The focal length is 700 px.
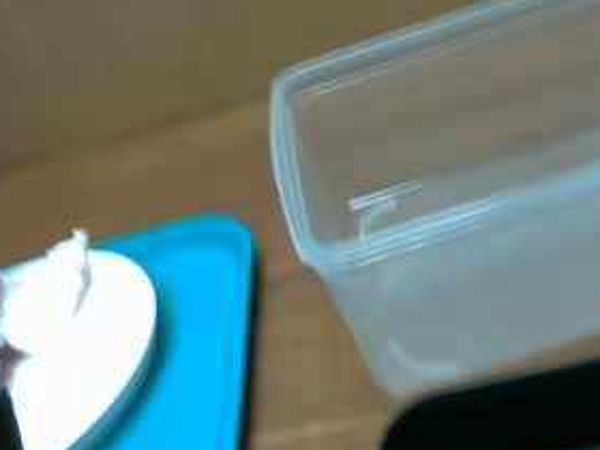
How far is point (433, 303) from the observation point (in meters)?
0.283

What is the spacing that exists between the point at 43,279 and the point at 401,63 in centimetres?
26.9

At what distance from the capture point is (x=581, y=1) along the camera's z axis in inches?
15.50

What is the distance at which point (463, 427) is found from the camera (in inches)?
10.62

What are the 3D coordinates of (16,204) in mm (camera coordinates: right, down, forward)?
(-249, -19, 632)

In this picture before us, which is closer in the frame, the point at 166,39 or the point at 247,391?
the point at 247,391

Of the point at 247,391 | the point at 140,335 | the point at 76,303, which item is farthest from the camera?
the point at 76,303

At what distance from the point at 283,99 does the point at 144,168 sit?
25.9cm

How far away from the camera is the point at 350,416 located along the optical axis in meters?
0.328

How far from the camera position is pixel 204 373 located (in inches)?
14.89

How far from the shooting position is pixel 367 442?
1.027 ft

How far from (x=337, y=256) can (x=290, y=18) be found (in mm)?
385

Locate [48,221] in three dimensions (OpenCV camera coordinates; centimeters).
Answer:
(-20.4, -0.4, 58.5)

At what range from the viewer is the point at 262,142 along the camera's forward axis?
579mm

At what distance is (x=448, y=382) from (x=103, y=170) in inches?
16.18

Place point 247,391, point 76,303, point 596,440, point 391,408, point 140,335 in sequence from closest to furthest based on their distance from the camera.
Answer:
point 596,440 < point 391,408 < point 247,391 < point 140,335 < point 76,303

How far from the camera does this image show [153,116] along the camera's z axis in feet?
2.177

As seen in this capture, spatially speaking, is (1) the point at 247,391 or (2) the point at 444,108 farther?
(2) the point at 444,108

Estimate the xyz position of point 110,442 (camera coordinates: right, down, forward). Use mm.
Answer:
(-93, 107, 361)

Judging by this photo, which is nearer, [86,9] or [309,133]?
[309,133]

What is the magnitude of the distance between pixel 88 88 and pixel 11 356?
0.997ft

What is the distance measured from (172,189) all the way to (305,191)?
0.834 ft

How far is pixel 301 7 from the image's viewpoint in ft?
1.933
